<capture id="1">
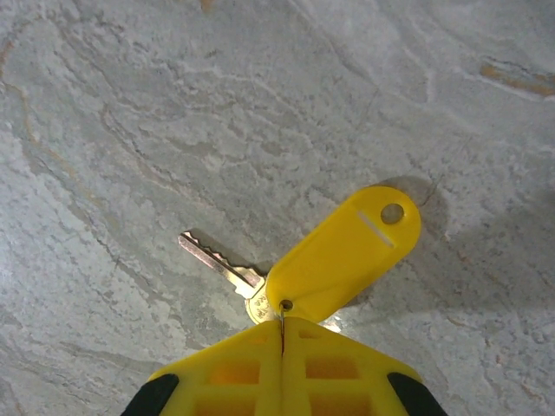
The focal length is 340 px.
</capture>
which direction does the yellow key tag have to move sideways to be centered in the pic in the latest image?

left

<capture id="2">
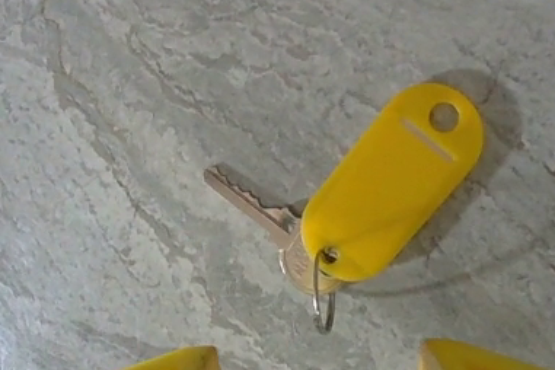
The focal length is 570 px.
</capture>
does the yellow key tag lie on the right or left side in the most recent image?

right

